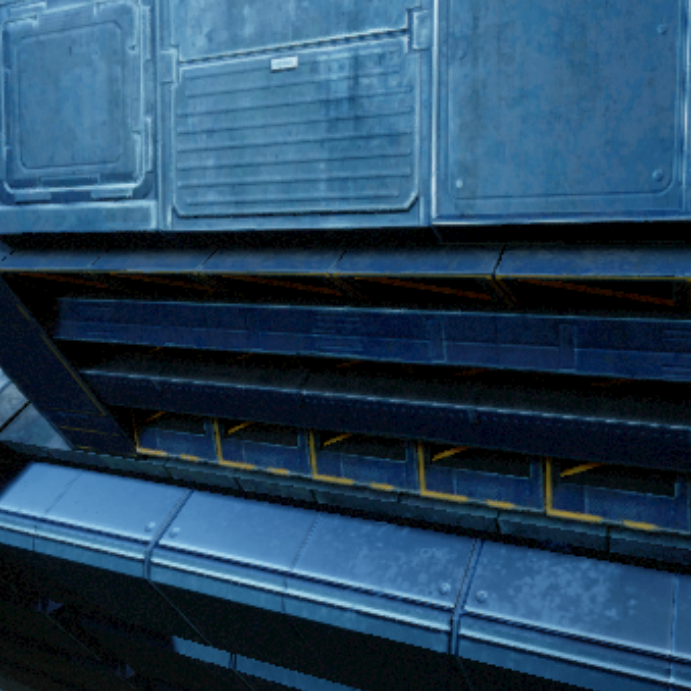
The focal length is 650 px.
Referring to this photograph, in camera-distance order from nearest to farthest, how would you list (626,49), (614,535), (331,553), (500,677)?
(626,49) → (614,535) → (500,677) → (331,553)

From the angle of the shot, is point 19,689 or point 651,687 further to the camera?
point 19,689

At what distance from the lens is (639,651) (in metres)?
2.11

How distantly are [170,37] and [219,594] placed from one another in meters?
2.21

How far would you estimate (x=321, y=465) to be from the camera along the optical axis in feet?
9.17

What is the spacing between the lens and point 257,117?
203cm

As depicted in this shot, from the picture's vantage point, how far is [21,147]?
2.58m

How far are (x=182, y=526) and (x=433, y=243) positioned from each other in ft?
6.69

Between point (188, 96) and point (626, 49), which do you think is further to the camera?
point (188, 96)

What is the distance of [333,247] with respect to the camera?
203cm

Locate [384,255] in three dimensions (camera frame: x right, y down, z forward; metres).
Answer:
(0.12, -0.27, 1.90)

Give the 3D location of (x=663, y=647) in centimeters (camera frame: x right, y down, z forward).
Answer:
(107, 100, 209)

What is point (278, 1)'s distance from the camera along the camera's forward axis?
195cm

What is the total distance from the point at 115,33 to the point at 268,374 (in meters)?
1.29

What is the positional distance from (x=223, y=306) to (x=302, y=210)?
1.89 ft

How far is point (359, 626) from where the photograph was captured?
2.62m

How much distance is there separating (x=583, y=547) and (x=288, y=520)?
1.32 meters

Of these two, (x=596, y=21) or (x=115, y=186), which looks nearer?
(x=596, y=21)

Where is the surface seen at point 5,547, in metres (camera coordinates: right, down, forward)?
(-1.71, 1.03, 3.74)

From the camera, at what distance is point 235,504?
323 centimetres

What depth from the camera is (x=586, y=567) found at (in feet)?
7.80

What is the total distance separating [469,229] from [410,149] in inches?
11.0

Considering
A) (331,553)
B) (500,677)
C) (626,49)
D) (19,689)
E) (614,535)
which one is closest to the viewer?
(626,49)
